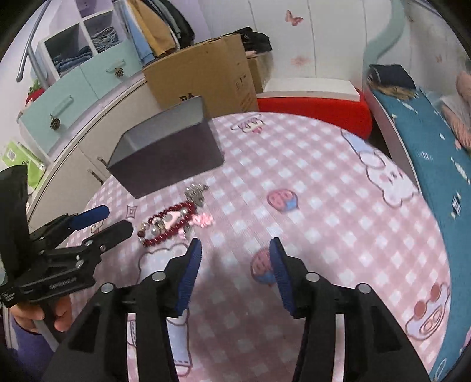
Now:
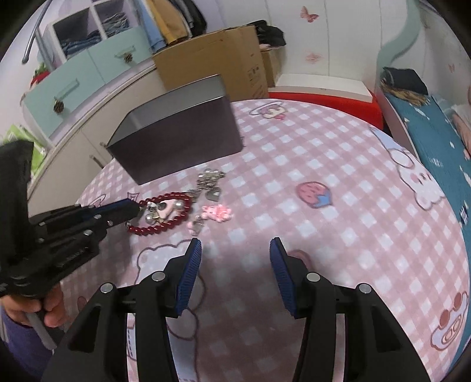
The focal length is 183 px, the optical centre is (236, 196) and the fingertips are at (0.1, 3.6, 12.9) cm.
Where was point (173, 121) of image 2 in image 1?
[162, 144]
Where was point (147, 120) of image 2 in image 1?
[141, 142]
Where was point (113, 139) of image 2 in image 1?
[112, 159]
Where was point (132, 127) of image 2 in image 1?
[129, 148]
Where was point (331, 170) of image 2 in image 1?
[300, 178]
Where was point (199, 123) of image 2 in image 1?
[184, 145]
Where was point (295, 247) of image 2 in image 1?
[265, 247]
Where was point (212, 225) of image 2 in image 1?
[197, 230]
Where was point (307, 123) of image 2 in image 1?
[281, 135]
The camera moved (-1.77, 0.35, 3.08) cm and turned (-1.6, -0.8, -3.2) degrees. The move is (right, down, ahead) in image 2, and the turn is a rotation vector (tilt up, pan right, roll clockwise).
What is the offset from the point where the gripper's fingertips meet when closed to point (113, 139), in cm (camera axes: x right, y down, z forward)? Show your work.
In image 1: (112, 159)
Lens distortion: too large to triangulate
Depth by eye: about 17.4 cm
Right of the camera: about -14.7 cm
Down from the camera: about -6.9 cm
From the fingertips = (right, down, depth) - fingertips = (-14.7, -6.9, 17.4) - (0.1, 3.6, 12.9) = (-14.8, -10.5, 4.5) cm
If I closed now, would that point be between the fingertips? no
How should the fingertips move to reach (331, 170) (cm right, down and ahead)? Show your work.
In image 1: (300, 178)
Lens distortion: too large to triangulate
Depth by eye: about 15.3 cm
Right of the camera: about 8.9 cm
Down from the camera: about -2.4 cm
From the fingertips = (right, down, depth) - fingertips = (8.9, -2.4, 15.3) - (0.1, 3.6, 12.9) = (8.8, -6.0, 2.4) cm
If I closed now, would that point be between the fingertips? no
